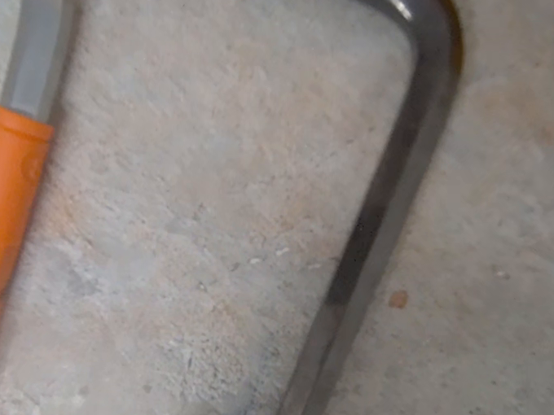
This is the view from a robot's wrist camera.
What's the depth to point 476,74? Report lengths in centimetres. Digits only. 10.5
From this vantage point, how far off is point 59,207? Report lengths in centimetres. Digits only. 11.0
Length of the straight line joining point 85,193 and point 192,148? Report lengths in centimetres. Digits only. 2.4
